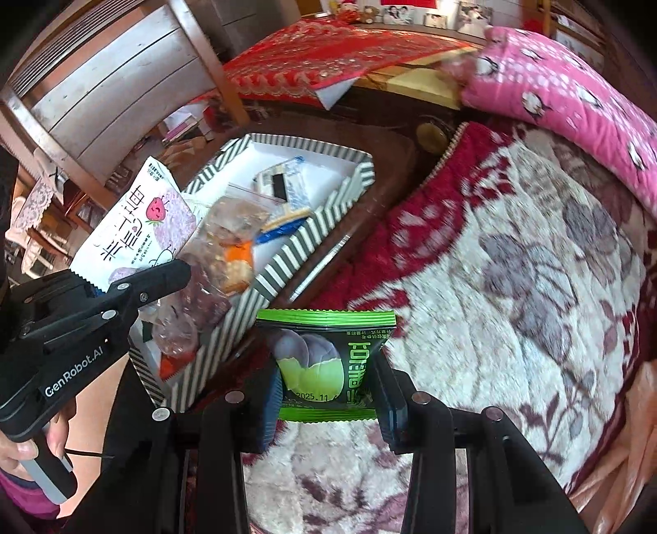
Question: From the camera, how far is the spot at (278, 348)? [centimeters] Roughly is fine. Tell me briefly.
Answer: Depth: 10 centimeters.

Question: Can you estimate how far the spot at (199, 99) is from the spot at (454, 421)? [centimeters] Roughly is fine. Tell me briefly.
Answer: Approximately 175 centimeters.

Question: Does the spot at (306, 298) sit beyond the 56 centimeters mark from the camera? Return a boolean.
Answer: false

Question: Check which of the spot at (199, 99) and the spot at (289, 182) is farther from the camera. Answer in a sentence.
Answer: The more distant is the spot at (199, 99).

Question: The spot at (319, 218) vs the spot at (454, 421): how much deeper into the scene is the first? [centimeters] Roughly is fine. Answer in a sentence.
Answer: I'd say 16 centimeters.

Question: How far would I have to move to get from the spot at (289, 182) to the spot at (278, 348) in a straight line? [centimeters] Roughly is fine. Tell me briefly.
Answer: approx 22 centimeters

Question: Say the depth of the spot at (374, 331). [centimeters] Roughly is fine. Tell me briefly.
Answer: 11 centimeters or so.

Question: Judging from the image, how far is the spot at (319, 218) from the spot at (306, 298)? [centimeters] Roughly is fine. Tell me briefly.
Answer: Approximately 8 centimeters.

